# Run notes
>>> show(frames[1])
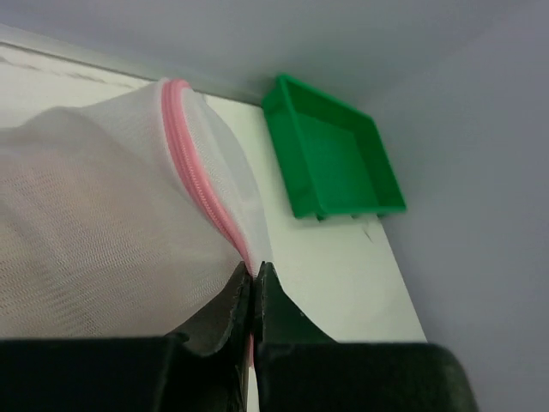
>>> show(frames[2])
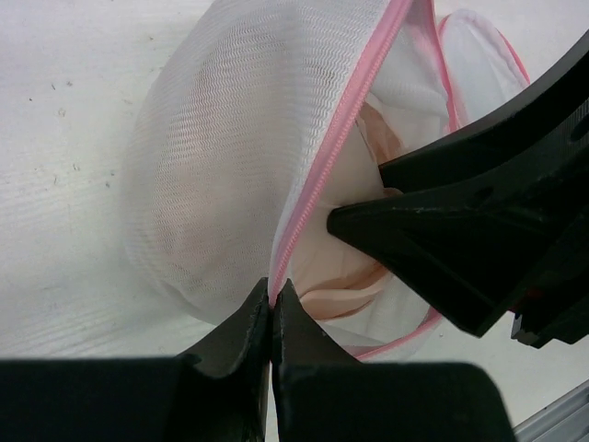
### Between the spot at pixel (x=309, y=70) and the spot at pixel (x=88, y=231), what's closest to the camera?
The spot at pixel (x=309, y=70)

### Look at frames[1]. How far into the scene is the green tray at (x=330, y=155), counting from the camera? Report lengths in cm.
70.4 centimeters

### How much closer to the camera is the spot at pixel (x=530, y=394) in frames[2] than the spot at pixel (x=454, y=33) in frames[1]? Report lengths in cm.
29.6 centimeters

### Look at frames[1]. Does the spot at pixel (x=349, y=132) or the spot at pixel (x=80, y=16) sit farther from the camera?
The spot at pixel (x=349, y=132)

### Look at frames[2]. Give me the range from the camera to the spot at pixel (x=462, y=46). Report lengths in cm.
29.4 centimeters

